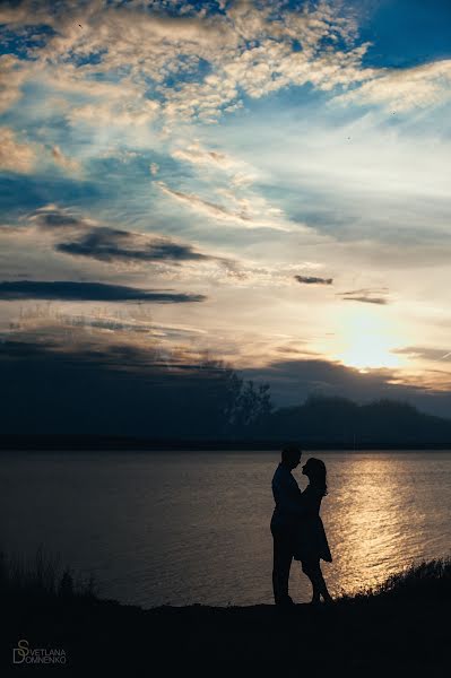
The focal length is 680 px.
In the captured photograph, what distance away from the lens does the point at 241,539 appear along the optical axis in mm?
42594

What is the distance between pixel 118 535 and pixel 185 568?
14.1m

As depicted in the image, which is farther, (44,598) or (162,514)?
(162,514)

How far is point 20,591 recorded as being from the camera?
16.5 meters

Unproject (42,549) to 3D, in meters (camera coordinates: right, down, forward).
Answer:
(-9.84, 11.33, 36.44)

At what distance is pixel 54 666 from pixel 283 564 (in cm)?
398

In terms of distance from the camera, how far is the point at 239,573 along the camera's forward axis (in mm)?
30156

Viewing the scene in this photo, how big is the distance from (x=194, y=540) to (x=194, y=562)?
8.99 metres

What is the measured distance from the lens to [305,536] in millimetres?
11547

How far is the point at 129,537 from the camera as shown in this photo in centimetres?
4350

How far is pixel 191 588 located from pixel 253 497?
5292 cm

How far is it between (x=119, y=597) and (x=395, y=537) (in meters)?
26.7

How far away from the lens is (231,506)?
66.6 metres

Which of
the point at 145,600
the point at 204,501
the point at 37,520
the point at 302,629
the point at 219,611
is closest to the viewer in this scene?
the point at 302,629

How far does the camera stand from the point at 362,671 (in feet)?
29.2

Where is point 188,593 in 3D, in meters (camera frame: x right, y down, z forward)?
(-1.43, 9.77, 25.98)

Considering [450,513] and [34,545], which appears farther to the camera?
[450,513]

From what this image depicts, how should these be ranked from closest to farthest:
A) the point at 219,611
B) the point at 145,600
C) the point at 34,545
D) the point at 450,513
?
the point at 219,611 < the point at 145,600 < the point at 34,545 < the point at 450,513

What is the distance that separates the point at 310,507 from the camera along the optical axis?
1138 cm

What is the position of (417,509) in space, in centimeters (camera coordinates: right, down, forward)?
(1901, 1683, 6706)

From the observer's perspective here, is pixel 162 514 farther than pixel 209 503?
No

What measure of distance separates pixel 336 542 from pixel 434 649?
3598 cm

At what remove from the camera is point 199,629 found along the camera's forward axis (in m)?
11.3
